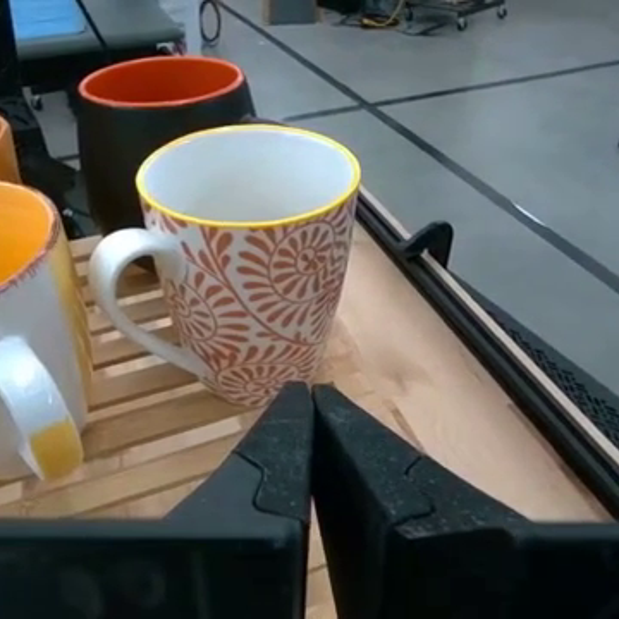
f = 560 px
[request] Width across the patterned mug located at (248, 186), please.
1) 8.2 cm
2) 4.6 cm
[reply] 1
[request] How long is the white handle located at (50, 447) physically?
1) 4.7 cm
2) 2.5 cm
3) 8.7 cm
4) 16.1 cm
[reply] 1
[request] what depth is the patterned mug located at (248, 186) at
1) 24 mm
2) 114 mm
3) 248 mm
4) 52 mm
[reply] 3
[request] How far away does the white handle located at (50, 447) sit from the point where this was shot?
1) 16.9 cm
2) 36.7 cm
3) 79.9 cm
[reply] 1
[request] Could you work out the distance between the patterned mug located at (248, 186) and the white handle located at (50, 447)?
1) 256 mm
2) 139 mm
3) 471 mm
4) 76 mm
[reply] 2
